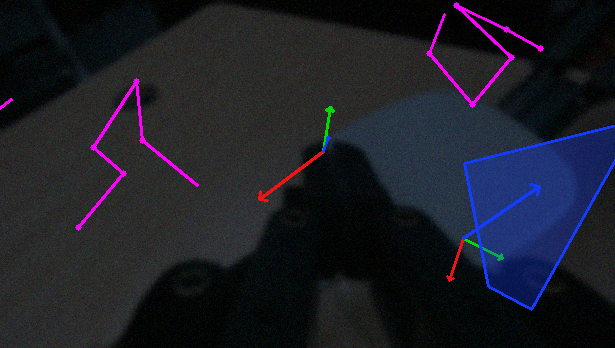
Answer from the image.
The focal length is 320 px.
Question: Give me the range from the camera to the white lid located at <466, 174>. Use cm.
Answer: 10.9

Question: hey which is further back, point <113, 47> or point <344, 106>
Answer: point <113, 47>

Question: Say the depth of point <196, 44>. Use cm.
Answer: 42.6

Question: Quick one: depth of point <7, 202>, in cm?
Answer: 26.2

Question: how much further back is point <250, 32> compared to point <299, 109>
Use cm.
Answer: 11.4

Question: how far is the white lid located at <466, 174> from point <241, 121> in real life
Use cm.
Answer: 25.0

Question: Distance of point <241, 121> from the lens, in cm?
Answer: 31.9

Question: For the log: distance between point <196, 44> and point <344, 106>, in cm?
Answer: 23.8

